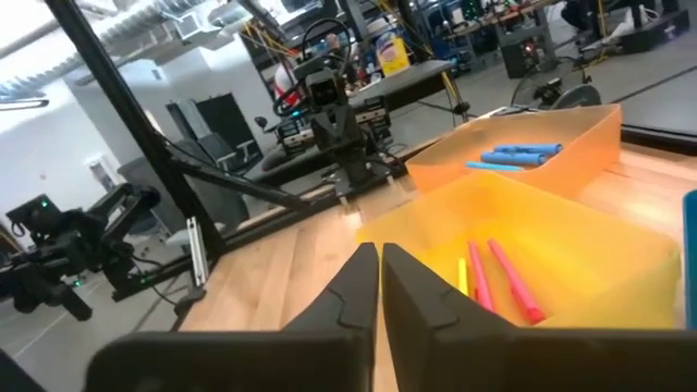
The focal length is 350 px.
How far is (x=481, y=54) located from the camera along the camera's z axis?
5746 millimetres

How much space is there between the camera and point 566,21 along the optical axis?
461.0 cm

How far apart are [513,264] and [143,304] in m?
0.737

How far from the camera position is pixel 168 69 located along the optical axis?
5.241m

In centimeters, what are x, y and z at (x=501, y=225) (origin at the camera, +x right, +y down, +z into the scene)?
(19.5, 3.5, 43.7)

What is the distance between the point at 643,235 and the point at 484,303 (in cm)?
13.3

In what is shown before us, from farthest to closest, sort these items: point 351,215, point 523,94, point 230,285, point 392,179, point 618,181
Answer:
point 523,94
point 392,179
point 351,215
point 230,285
point 618,181

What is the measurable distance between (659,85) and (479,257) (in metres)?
3.500

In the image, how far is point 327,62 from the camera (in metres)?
0.633

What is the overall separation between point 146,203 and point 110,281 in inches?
8.47

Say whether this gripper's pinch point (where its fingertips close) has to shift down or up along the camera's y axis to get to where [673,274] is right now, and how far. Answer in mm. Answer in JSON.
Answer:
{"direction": "down", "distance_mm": 29}

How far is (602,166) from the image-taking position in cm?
44.7

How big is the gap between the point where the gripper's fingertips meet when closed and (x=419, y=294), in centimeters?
3.8

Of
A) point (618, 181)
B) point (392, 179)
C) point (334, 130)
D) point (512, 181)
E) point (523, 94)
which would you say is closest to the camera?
point (512, 181)

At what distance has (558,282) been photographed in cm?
32.0

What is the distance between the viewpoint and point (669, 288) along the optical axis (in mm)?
218

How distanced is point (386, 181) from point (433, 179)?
200 millimetres

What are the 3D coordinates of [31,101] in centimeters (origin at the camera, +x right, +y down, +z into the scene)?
(-393.7, -120.5, 436.7)

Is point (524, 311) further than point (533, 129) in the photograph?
No

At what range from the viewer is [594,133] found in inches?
16.74

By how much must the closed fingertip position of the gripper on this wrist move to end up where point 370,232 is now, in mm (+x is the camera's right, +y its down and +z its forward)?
(22, 25, 335)

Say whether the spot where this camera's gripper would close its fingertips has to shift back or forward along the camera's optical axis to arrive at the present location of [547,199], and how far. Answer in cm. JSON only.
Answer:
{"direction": "forward", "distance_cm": 22.8}

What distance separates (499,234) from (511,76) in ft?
17.873

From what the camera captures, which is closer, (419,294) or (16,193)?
(419,294)

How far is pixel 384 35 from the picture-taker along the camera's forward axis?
1.362 m

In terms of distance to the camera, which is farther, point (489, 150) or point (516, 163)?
point (489, 150)

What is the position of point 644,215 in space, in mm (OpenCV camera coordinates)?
(302, 17, 352)
